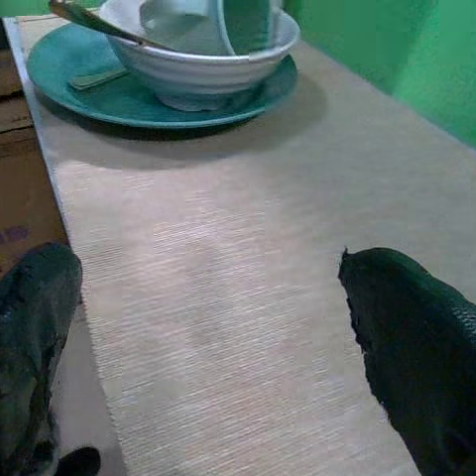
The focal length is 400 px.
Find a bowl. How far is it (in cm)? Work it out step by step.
Position in the image: (188, 81)
Endpoints: (137, 77), (287, 53)
Apparent size = √((287 − 137)² + (77 − 53)²) = 152 px
Real size ≈ 11.2 cm
Distance = focal length × real size ÷ apparent size = 400 × 11.2 ÷ 152 = 29.5 cm
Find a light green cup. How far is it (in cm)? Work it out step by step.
Position in the image: (199, 27)
Endpoints: (144, 27), (272, 27)
Apparent size = 272 − 144 = 128 px
Real size ≈ 10.5 cm
Distance = focal length × real size ÷ apparent size = 400 × 10.5 ÷ 128 = 32.8 cm
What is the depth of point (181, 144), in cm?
31.7
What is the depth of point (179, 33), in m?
0.32
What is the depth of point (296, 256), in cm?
24.3
